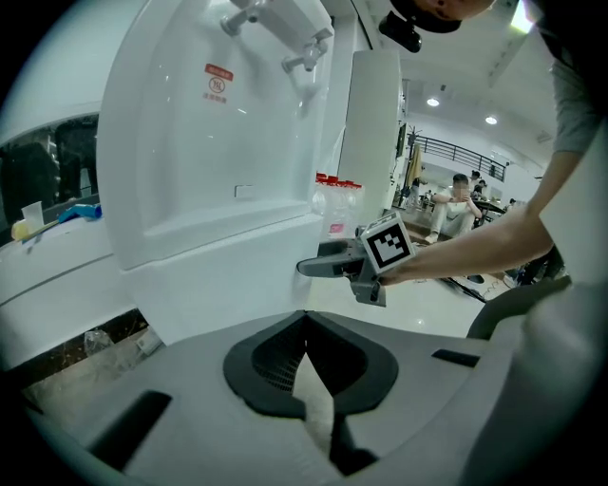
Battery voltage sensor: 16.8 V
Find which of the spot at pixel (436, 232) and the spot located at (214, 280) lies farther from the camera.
the spot at pixel (436, 232)
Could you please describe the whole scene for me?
A wide fisheye view shows a bright indoor space with a large white dispenser-like unit fitted with taps in front of the camera. On the right, an arm reaches in with a grey device carrying a black-and-white square marker. In the background, people are seated below a railing and ceiling lights.
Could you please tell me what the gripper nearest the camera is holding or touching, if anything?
It appears to have a thin, pale, pointed object between its dark jaws.
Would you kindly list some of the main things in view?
White dispenser with taps, bottles with red caps, black-and-white marker, seated person, railing, ceiling lights
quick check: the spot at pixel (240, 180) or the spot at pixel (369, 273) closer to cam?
the spot at pixel (240, 180)
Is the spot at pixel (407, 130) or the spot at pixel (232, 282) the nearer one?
the spot at pixel (232, 282)
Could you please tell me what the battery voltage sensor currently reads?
The battery voltage sensor reads 16.8 V.
